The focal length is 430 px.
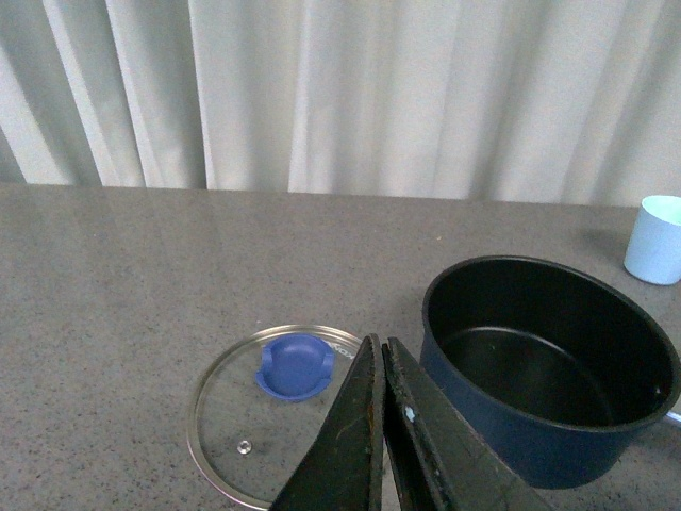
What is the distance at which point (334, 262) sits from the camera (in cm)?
51.2

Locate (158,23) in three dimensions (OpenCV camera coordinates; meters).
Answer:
(-0.230, -0.301, 0.533)

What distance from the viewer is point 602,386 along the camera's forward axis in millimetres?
347

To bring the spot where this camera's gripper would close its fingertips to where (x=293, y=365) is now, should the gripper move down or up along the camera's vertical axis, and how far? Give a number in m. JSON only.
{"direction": "down", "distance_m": 0.056}

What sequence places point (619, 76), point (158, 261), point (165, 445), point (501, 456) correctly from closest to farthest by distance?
1. point (501, 456)
2. point (165, 445)
3. point (158, 261)
4. point (619, 76)

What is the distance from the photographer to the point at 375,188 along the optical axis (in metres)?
0.668

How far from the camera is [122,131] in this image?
61.7cm

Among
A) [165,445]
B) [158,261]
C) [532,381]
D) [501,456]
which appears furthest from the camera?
[158,261]

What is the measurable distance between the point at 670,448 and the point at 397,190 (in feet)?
1.485

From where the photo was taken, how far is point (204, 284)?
47.2 cm

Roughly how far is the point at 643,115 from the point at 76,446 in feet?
2.497

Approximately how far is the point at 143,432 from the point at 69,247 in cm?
32.8

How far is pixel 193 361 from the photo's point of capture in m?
0.377

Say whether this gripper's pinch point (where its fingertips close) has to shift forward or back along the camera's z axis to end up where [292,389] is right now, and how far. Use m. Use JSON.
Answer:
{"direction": "forward", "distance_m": 0.200}

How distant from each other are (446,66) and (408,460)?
564mm

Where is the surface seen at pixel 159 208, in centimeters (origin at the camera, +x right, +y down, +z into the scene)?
(-26.6, -7.9, 62.4)

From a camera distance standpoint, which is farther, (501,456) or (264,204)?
(264,204)

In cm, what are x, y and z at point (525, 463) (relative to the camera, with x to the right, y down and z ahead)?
(12.0, 13.0, 27.2)

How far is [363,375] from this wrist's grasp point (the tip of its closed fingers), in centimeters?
2.0

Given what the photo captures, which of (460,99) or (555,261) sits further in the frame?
(460,99)

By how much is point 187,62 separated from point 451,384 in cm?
54.0

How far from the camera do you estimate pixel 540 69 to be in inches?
21.61

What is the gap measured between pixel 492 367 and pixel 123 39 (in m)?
0.563

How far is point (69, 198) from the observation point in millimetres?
645

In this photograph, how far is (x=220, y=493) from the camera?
0.281 m

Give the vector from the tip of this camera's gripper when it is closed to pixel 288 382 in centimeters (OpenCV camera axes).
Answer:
(-4.6, 6.6, 20.5)

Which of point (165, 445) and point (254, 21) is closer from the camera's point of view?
point (165, 445)
